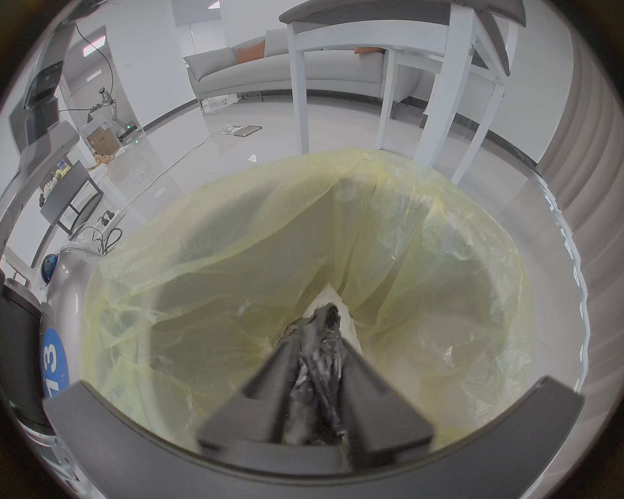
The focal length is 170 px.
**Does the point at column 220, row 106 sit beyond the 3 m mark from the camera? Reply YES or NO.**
NO

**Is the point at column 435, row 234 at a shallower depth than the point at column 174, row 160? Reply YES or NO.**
YES

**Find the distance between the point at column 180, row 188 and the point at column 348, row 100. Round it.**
Roughly 1.48 m in a straight line.

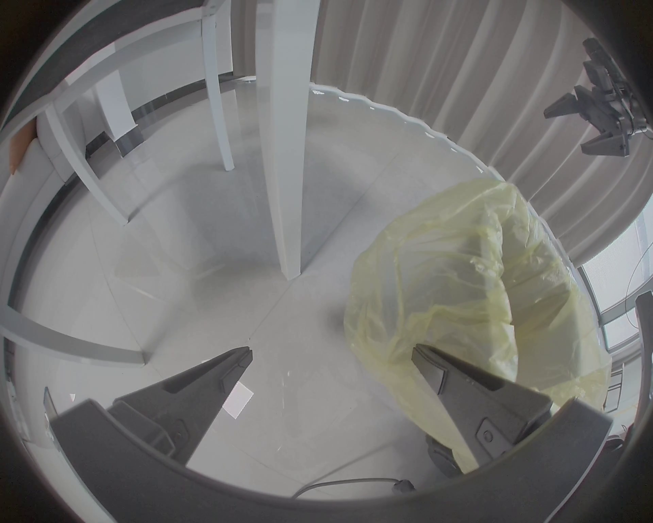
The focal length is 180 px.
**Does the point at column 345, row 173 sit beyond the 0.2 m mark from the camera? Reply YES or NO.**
YES

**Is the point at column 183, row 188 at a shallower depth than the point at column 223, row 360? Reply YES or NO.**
NO

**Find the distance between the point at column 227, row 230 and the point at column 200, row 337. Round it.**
Roughly 0.21 m in a straight line.

